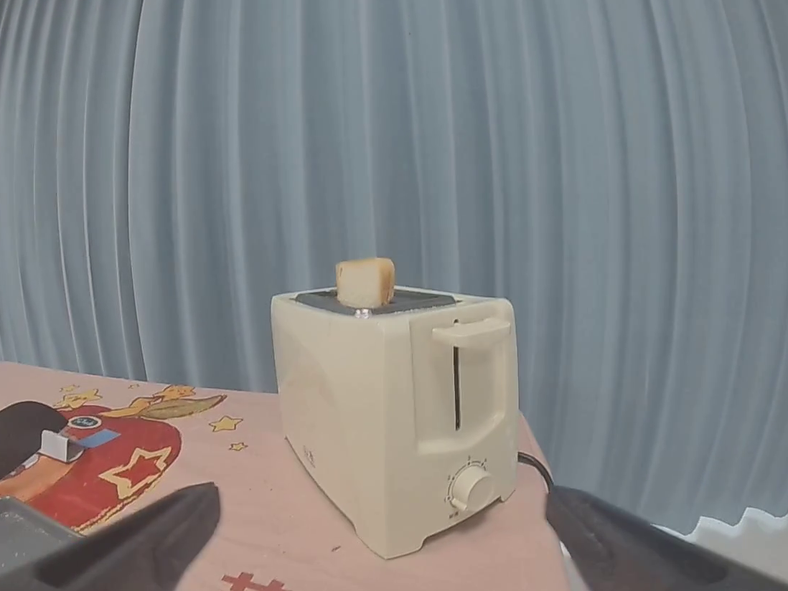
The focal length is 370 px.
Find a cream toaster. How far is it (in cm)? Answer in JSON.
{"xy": [397, 386], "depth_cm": 20.3}
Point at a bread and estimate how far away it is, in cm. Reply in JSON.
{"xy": [369, 279], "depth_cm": 27.1}
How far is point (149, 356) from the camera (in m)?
1.11
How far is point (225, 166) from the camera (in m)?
1.02
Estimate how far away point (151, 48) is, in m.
0.95
